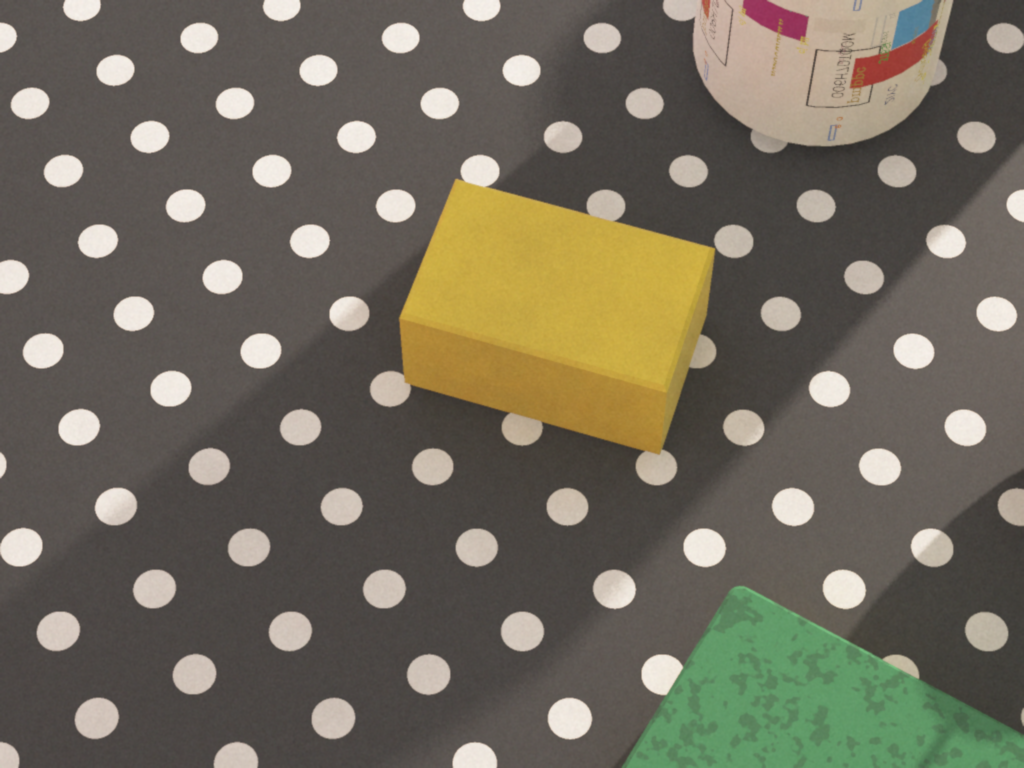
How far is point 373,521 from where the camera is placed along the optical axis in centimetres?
58.6

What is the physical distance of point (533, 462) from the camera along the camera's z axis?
594 millimetres

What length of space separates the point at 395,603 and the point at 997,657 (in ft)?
0.468

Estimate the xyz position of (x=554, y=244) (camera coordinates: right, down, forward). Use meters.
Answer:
(0.010, -0.034, 0.586)

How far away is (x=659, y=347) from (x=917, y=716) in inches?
4.17

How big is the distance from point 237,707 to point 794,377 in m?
0.161

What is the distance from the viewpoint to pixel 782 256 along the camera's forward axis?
0.624m

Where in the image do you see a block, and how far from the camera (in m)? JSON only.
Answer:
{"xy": [556, 315], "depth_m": 0.576}

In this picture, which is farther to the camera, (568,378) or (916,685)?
(568,378)

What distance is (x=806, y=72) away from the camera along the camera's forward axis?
1.992ft

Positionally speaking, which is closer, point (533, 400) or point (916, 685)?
point (916, 685)

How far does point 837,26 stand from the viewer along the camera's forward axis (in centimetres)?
59.0

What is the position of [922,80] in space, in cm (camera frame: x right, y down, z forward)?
(10.7, -7.9, 62.9)

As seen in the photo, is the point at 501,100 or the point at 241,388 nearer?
the point at 241,388

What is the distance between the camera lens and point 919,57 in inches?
24.20

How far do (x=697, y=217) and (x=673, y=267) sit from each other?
5.1cm

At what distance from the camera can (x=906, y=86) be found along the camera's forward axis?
0.623 meters

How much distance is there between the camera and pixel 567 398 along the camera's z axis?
584 mm
